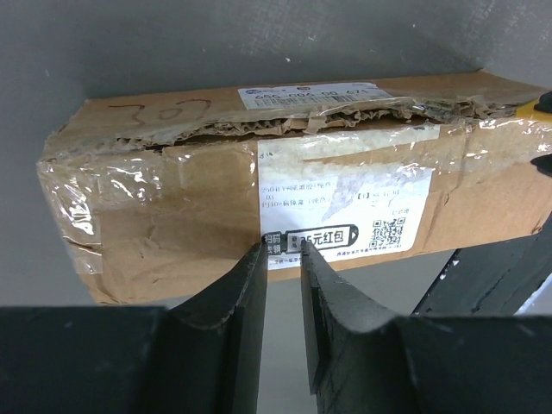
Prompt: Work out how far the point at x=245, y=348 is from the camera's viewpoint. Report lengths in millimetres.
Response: 74 mm

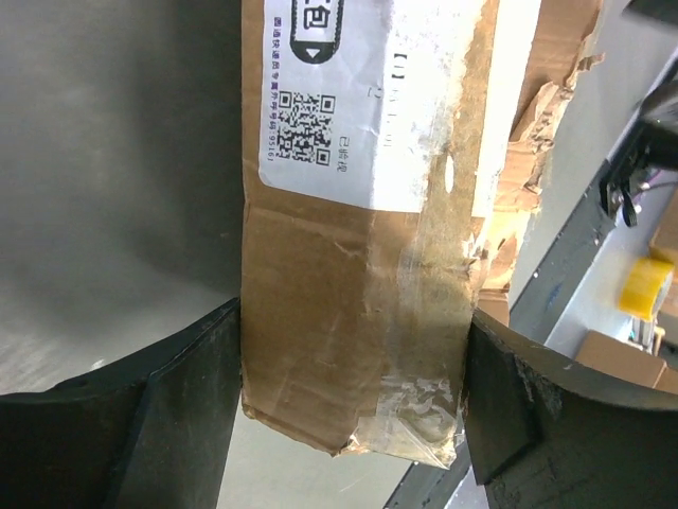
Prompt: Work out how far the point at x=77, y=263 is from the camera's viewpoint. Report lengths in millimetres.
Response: 129 mm

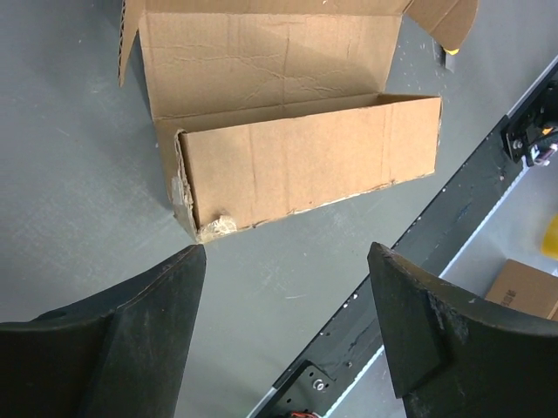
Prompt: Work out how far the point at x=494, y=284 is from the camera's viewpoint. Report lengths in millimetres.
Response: 592 mm

